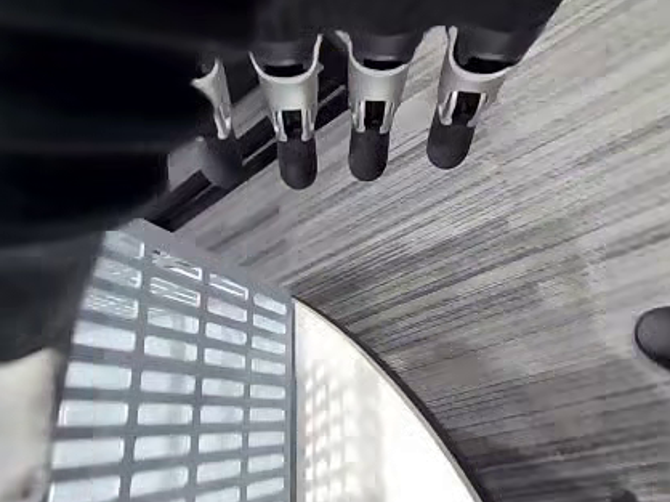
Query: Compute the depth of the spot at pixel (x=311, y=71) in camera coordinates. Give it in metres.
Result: 0.145 metres
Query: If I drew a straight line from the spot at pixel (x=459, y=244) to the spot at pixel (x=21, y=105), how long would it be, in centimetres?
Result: 71.6 centimetres
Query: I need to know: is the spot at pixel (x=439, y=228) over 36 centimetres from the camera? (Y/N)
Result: Y
